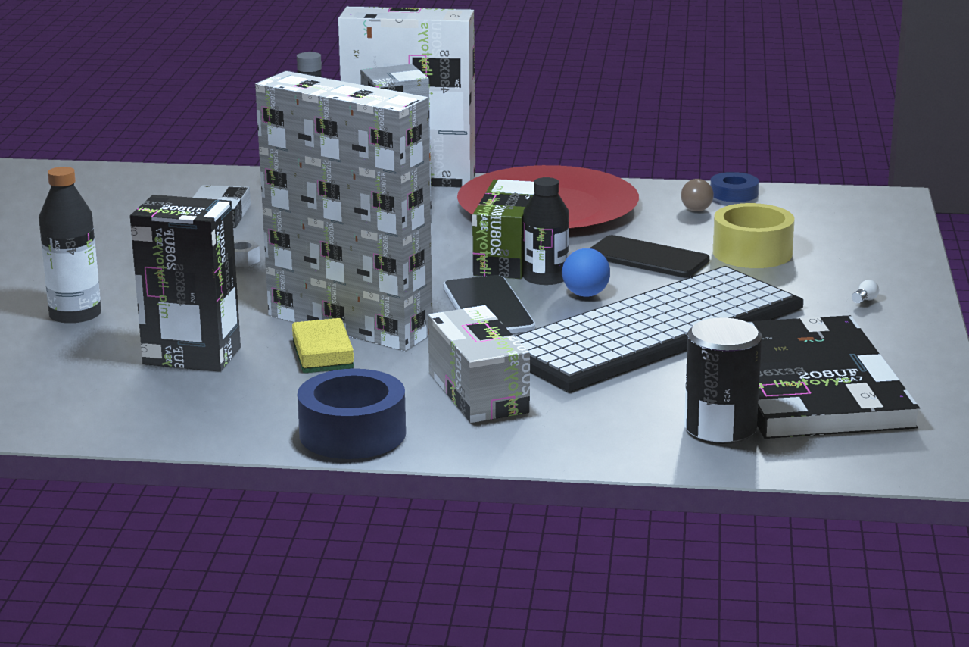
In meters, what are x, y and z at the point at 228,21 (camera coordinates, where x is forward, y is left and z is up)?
(6.141, 0.801, 0.943)

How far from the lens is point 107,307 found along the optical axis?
2.31 metres

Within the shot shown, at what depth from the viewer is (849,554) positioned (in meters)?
3.17

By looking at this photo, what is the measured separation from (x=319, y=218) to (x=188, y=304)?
180 mm

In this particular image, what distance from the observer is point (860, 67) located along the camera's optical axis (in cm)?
563.9

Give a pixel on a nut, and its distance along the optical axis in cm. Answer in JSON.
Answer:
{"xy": [246, 253], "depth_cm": 241.3}

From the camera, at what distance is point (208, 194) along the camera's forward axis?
2580 mm

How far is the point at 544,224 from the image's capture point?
2330mm

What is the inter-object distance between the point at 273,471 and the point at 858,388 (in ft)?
2.00

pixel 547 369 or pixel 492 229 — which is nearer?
pixel 547 369

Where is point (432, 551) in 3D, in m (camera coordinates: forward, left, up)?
(3.189, 0.084, -0.369)

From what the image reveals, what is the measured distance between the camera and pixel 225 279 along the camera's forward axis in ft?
7.00

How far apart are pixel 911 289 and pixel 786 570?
897 millimetres

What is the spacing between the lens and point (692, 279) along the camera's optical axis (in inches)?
91.80

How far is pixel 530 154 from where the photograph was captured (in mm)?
4972

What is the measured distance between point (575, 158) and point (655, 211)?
2.37 m

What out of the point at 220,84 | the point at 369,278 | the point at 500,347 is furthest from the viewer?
the point at 220,84

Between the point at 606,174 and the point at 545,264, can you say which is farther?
the point at 606,174
